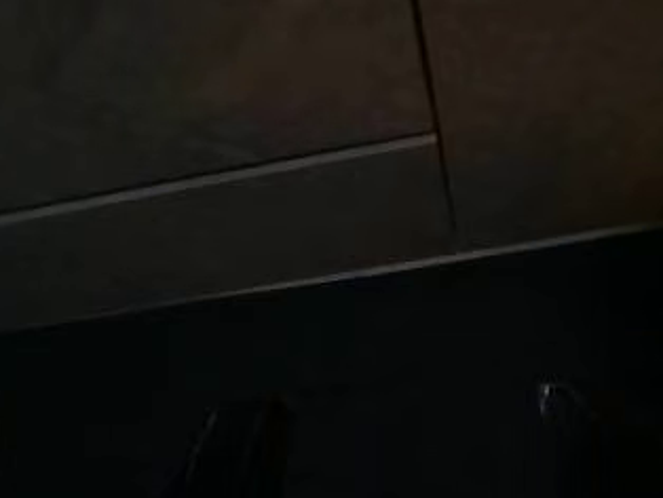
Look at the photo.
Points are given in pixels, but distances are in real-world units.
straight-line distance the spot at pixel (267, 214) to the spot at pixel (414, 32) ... 21.9 centimeters
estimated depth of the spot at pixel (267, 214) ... 53.3 centimeters
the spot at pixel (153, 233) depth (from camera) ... 54.0 centimeters
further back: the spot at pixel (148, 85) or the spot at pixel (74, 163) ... The spot at pixel (74, 163)
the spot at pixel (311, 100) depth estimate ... 38.3 centimeters
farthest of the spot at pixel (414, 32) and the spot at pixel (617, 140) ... The spot at pixel (617, 140)
